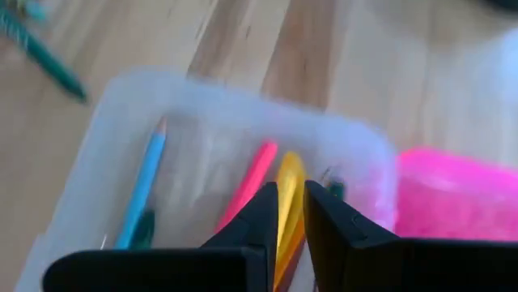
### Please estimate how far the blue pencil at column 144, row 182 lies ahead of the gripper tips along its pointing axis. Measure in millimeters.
19 millimeters

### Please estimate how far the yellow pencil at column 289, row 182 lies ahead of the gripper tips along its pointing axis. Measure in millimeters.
24 millimeters

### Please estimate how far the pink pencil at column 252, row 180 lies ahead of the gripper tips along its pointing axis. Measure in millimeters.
24 millimeters

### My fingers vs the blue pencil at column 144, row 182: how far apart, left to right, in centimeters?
Left: 6.8 centimeters

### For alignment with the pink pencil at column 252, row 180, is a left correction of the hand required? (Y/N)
Y

